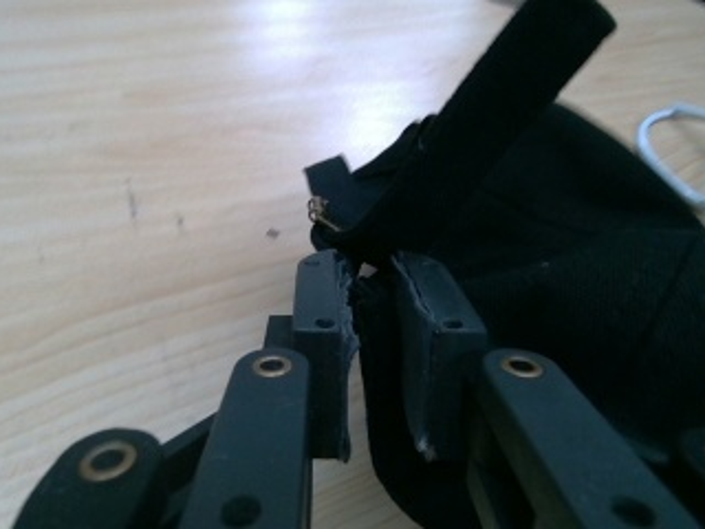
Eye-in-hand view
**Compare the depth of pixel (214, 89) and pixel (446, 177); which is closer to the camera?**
Pixel (446, 177).

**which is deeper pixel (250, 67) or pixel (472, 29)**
Pixel (472, 29).

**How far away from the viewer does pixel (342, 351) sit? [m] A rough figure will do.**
0.08 m.

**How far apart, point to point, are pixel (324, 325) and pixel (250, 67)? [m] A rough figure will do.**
0.30 m.

